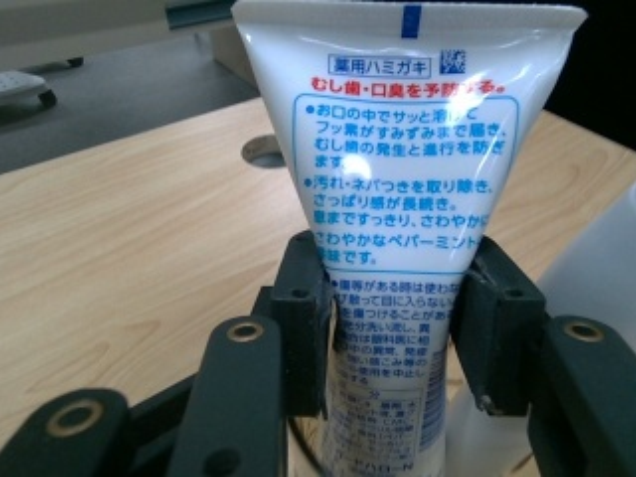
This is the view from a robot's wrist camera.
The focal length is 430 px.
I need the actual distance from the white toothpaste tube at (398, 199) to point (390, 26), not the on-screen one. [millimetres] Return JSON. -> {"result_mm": 29}
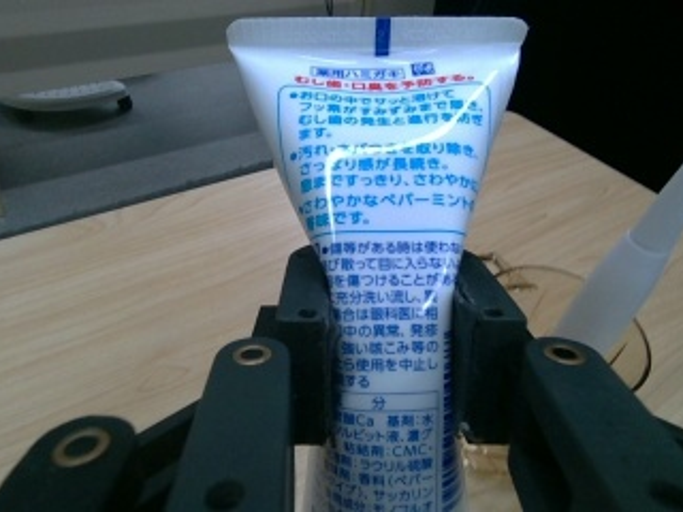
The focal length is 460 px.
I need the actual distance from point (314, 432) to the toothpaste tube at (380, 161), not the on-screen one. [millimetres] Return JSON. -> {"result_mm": 50}
